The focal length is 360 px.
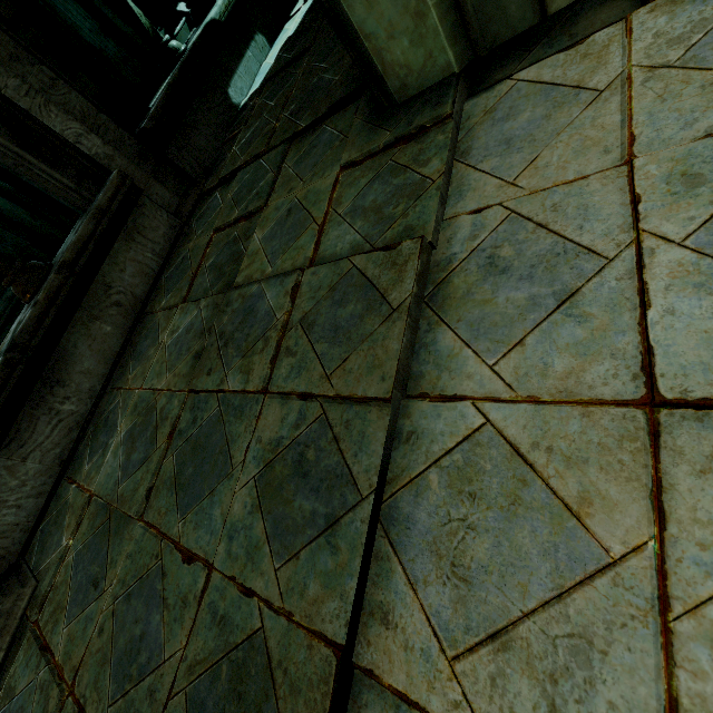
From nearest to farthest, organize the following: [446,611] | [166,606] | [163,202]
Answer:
[446,611] < [166,606] < [163,202]

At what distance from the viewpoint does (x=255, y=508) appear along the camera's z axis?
1.57 meters

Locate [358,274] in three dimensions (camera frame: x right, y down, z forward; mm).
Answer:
(8, -411, 1789)

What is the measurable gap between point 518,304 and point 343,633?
1.25m

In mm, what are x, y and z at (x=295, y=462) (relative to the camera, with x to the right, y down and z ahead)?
(-261, 458, 1535)

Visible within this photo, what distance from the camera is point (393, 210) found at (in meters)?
1.88

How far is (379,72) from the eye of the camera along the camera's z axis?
6.88ft

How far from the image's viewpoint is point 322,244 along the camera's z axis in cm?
217

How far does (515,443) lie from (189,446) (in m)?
1.79

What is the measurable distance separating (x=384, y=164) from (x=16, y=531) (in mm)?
3860

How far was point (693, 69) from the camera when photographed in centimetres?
127

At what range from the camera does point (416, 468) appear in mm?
1258

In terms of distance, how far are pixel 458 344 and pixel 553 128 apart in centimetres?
107

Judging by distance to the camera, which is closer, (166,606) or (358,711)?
(358,711)

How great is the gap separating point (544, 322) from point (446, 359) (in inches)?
14.3

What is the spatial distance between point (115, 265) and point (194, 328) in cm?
143

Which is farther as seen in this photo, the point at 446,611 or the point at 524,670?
the point at 446,611

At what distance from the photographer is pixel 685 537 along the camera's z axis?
2.70ft

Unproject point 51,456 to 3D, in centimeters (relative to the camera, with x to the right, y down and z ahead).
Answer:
(-255, 84, 299)

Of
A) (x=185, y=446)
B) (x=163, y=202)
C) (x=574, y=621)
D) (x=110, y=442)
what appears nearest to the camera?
(x=574, y=621)

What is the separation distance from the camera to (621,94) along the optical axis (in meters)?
1.42

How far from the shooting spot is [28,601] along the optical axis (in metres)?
2.42
